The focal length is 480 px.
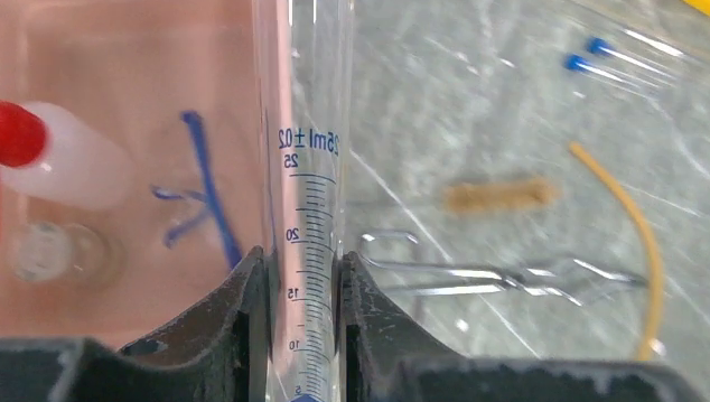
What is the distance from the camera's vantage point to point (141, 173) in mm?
372

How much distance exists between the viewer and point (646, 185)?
418 mm

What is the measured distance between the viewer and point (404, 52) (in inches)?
16.50

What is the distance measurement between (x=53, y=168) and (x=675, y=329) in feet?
1.548

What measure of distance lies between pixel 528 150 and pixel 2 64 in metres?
0.392

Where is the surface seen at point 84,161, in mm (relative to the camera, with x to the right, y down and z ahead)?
(-168, -24, 290)

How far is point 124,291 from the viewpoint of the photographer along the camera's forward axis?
35.0 cm

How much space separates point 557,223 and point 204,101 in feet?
1.011

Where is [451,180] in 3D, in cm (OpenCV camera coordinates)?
(8.0, -1.7, 40.5)

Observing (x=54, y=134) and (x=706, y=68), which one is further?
(x=706, y=68)

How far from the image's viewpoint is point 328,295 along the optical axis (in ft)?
0.422

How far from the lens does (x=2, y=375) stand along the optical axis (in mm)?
31

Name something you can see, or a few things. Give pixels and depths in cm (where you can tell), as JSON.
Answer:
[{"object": "blue-framed goggles", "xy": [208, 193], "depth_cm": 37.6}, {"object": "white red-capped squeeze bottle", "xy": [64, 160], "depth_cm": 27.7}, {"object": "clear graduated cylinder", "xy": [305, 211]}]

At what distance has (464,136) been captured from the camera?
1.352ft

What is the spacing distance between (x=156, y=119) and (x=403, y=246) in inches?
8.92

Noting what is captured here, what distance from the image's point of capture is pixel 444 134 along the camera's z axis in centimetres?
41.1

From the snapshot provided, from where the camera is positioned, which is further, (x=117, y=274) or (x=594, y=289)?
(x=594, y=289)

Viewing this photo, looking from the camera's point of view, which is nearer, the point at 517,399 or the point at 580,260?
the point at 517,399
